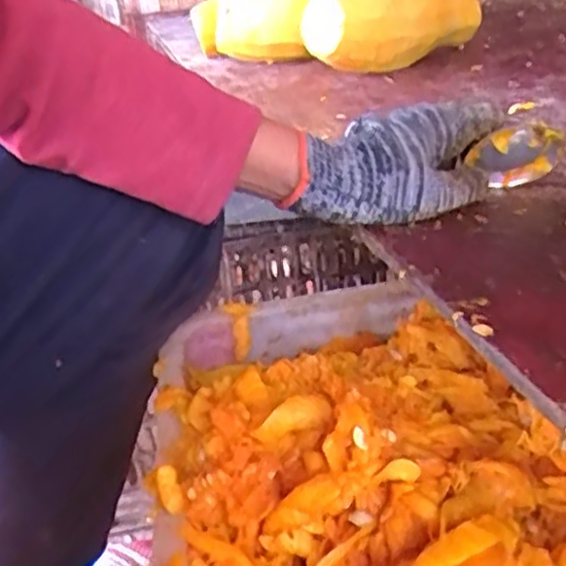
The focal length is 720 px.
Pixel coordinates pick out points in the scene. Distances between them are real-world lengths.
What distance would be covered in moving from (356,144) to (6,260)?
0.681ft

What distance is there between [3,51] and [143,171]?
0.295 ft

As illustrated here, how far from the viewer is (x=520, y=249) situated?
0.396 meters

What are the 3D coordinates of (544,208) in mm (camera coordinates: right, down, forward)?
(157, -45, 432)

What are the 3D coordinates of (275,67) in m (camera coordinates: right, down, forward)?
(-0.009, -0.276, 0.924)

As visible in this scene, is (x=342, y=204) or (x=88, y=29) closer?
(x=88, y=29)

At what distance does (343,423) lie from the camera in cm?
32.7

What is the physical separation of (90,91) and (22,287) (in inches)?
4.38

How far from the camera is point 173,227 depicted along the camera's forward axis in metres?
0.443

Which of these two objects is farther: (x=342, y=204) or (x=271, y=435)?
(x=342, y=204)

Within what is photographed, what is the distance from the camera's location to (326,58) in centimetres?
79.8

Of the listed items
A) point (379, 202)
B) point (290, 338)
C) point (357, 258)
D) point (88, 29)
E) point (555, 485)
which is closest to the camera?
point (555, 485)

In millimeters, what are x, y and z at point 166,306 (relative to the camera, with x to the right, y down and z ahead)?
(-72, 15, 453)

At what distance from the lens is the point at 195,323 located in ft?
1.650

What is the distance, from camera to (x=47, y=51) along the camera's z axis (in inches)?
14.46

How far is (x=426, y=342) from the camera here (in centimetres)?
44.1

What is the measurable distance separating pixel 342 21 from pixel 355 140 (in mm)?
374

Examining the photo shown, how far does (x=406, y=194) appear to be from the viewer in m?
0.418

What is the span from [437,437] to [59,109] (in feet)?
0.832

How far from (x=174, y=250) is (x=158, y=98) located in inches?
3.73

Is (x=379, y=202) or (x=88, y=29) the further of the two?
(x=379, y=202)

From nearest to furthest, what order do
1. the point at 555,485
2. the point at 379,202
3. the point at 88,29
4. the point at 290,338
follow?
the point at 555,485 → the point at 88,29 → the point at 379,202 → the point at 290,338

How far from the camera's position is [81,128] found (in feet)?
1.253
